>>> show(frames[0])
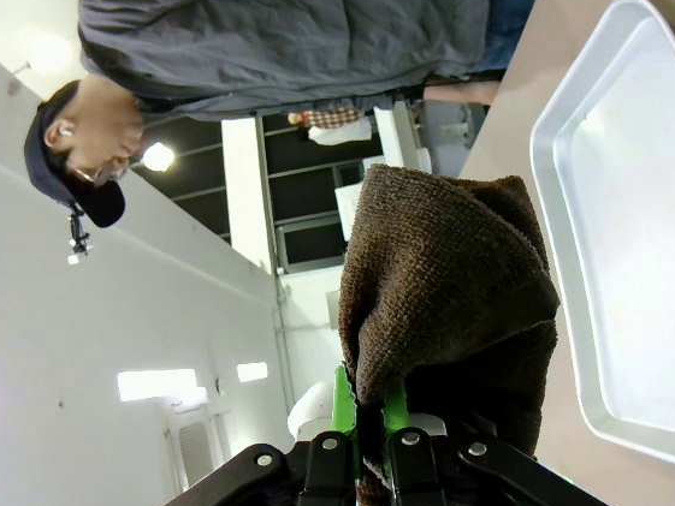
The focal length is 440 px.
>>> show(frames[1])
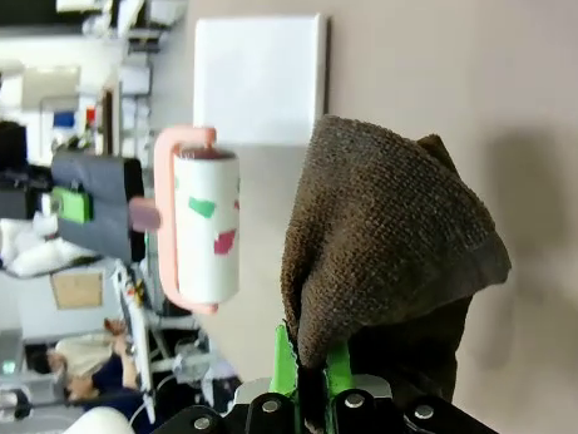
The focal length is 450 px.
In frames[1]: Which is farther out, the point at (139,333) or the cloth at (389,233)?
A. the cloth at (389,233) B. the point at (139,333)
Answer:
B
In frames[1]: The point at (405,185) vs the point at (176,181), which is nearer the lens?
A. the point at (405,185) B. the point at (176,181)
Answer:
A
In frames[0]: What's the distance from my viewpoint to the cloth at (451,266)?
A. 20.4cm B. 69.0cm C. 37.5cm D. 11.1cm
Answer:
D
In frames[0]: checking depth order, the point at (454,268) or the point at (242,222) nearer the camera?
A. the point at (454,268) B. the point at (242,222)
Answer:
A
